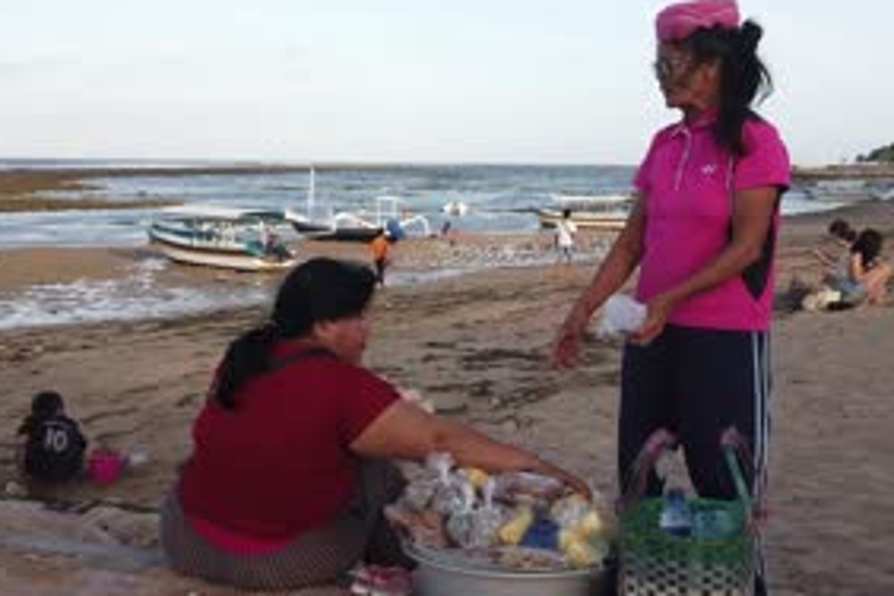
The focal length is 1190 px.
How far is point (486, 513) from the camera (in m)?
3.340
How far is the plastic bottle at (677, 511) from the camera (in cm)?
326.2
